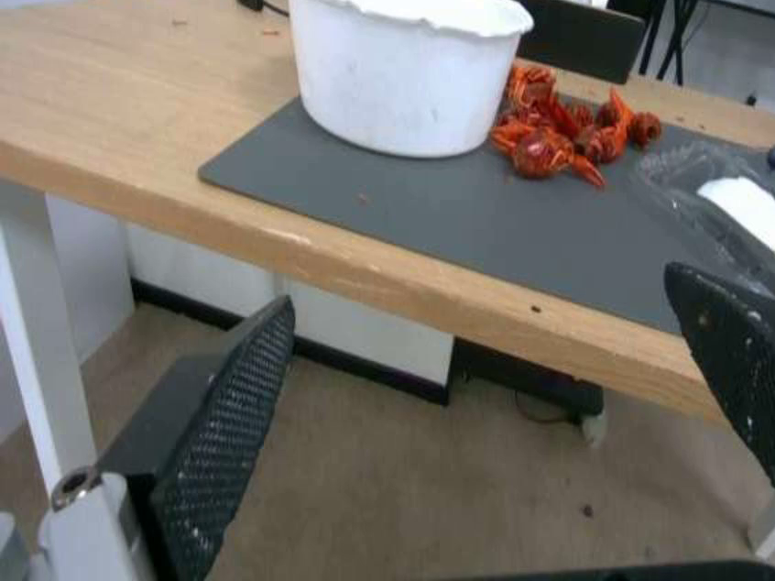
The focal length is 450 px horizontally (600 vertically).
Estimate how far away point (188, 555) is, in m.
0.08
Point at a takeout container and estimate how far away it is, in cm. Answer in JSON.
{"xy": [404, 48], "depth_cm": 31.9}
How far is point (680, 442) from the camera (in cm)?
129.9
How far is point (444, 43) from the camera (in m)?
0.32
